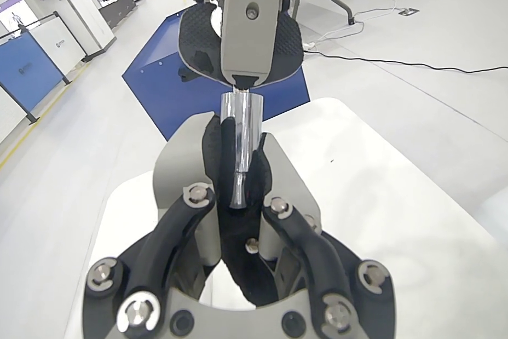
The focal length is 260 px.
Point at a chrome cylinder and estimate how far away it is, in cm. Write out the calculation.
Location: (240, 105)
Opposite edges: (238, 208), (242, 91)
Span in pixels = sqrt((242 - 238)^2 + (208 - 91)^2) = 117 px
True span: about 5.0 cm
Distance from the camera = focal length * true span / span in pixels = 260 * 5.0 / 117 = 11.1 cm
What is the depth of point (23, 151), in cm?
296.8
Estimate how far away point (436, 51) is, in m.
1.625
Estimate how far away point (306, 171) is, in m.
0.473
